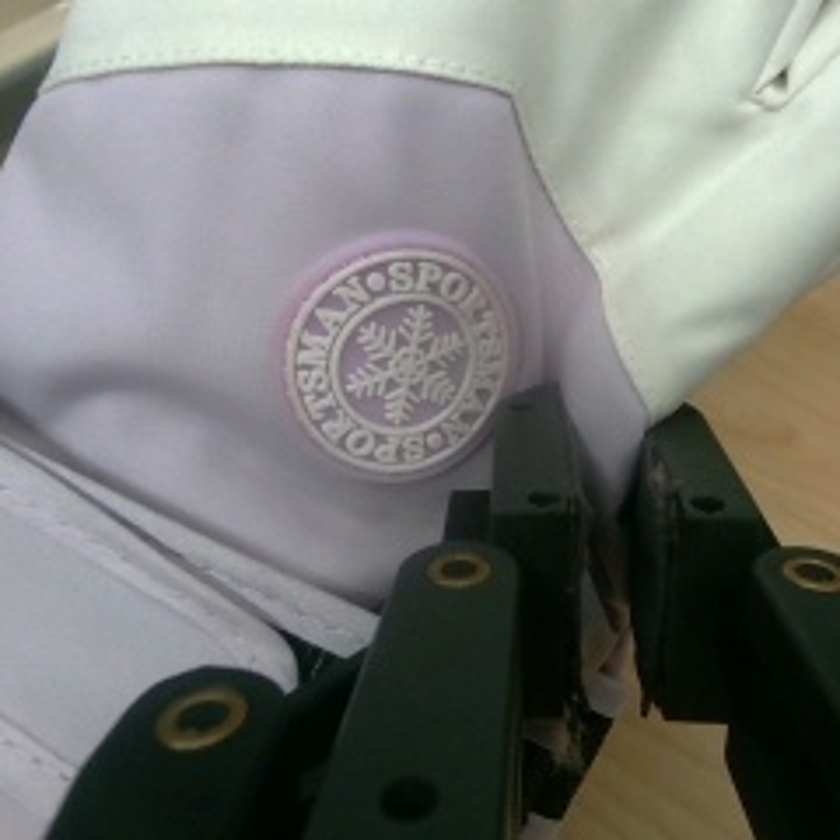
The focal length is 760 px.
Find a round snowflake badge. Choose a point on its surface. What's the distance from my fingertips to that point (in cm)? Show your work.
Where the fingertips would meet: pixel (576, 463), depth ~ 11.2 cm
Round snowflake badge: pixel (397, 341), depth ~ 9.2 cm
Ahead = object depth - fingertip depth = 9.2 - 11.2 = -2.0 cm
Right of the fingertips ~ -2.3 cm
Down from the fingertips ~ -1.6 cm
Total distance = sqrt(ahead**2 + right**2 + down**2) = sqrt((-2.0)**2 + (-2.3)**2 + (-1.6)**2) = 3.4 cm
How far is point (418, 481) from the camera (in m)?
0.099
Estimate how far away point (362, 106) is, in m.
0.085
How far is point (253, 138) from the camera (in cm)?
8.5
